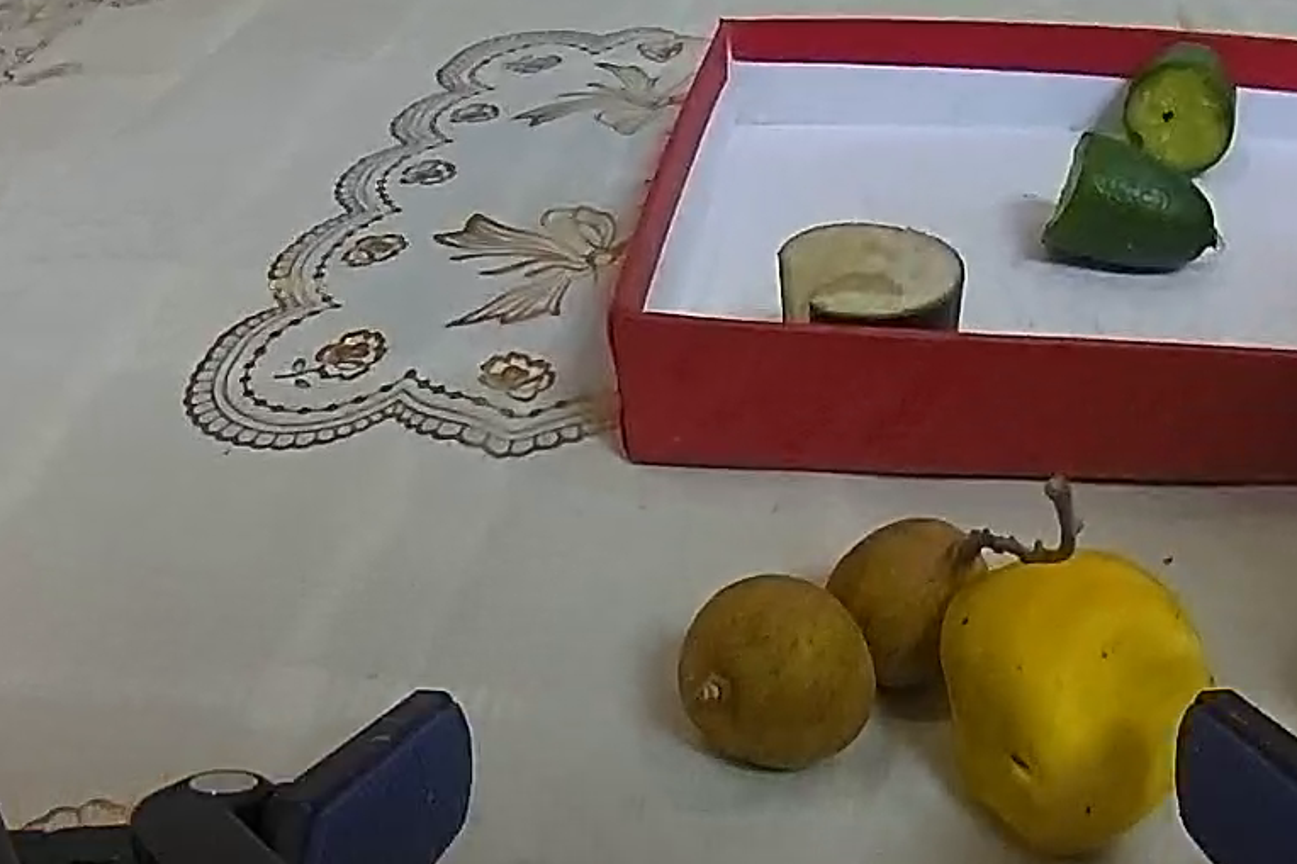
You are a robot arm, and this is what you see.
[request] If something struck the yellow fruit at pixel [1068, 657] on its right as seen in the photo, would the yellow fruit at pixel [1068, 657] move toward the middle or the edge of the frame?
[reply] the middle
[request] If a robot asked for the leftmost of the small yellow-brown round fruit at pixel [774, 673] and the yellow fruit at pixel [1068, 657] picked the small yellow-brown round fruit at pixel [774, 673], did it make a mistake?
[reply] no
